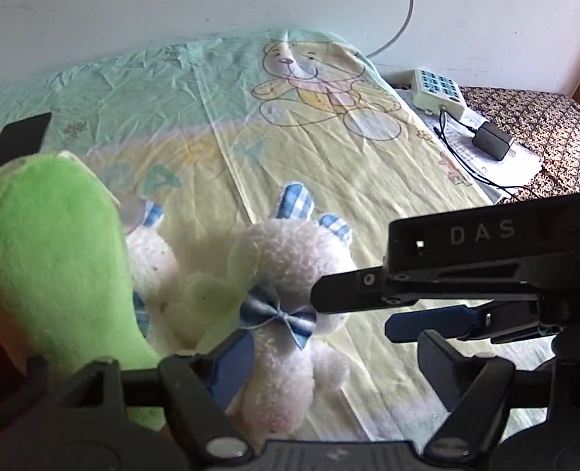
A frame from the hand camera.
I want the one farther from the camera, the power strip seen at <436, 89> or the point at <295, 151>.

the power strip seen at <436, 89>

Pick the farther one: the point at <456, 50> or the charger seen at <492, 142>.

the point at <456, 50>

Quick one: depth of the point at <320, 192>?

~0.327 metres

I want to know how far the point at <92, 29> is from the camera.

~0.442 metres

